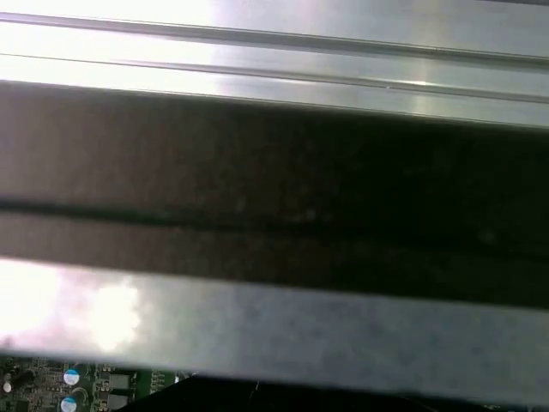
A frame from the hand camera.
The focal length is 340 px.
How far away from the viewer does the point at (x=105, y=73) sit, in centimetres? Around 19.8 centimetres.
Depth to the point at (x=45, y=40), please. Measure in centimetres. 19.7 centimetres.
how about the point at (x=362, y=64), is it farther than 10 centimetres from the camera yes
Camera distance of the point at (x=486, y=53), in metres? Depth: 0.193 metres.
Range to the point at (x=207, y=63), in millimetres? Depth: 198 millimetres.
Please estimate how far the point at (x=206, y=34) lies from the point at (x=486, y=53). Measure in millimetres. My estimate is 162 millimetres.
